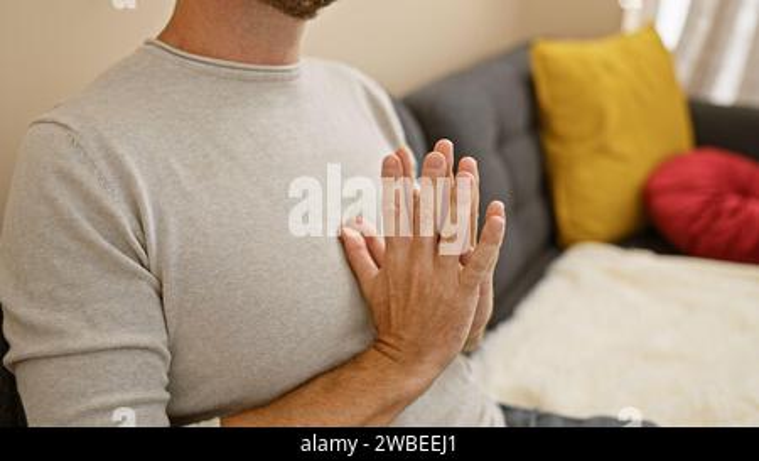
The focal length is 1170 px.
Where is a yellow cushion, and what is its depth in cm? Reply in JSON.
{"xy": [608, 129], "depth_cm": 244.3}
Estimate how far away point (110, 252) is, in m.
1.28
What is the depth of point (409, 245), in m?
1.41
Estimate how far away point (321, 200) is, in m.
1.45
